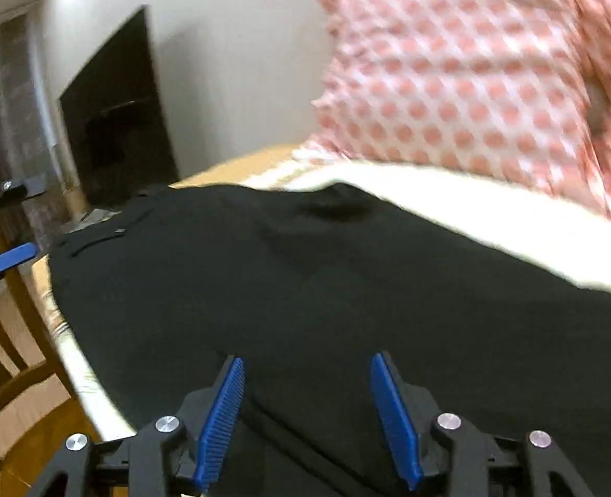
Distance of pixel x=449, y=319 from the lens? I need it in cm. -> 16.3 cm
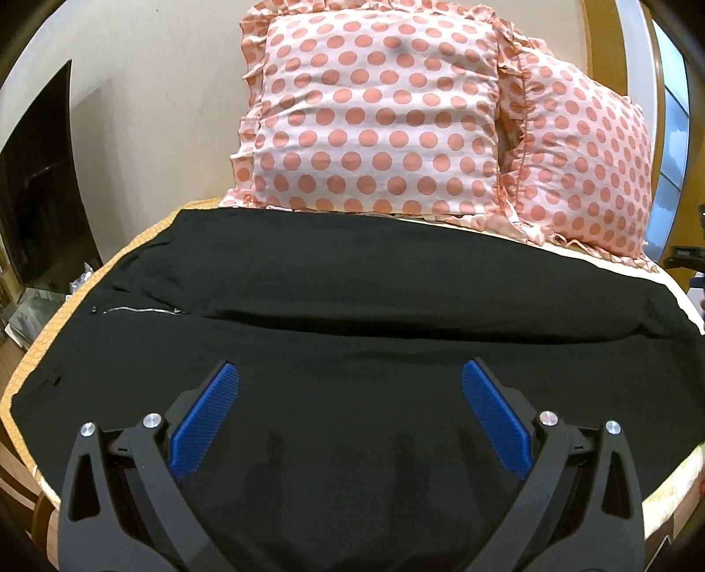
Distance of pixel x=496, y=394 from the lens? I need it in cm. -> 8.0 cm
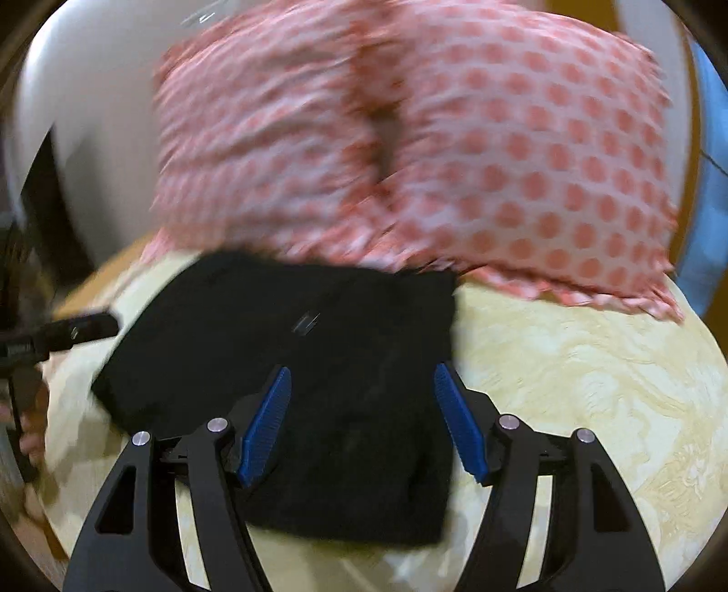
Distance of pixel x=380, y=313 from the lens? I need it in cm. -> 20.5 cm
